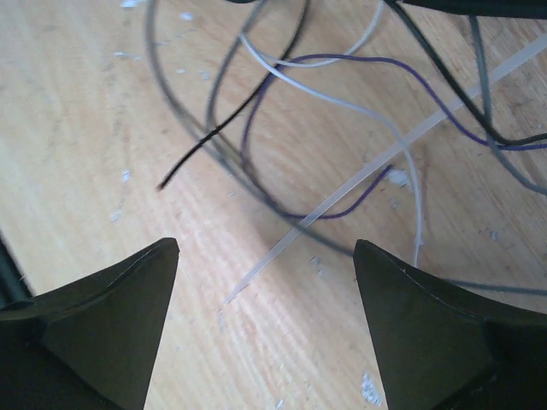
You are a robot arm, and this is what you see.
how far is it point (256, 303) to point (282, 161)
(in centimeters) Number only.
8.4
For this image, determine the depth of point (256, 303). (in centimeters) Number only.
19.7
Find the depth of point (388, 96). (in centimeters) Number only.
17.6
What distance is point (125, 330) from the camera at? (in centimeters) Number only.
9.9
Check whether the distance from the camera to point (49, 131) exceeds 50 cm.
no
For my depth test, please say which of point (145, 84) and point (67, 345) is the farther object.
point (145, 84)
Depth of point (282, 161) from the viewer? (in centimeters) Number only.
19.1
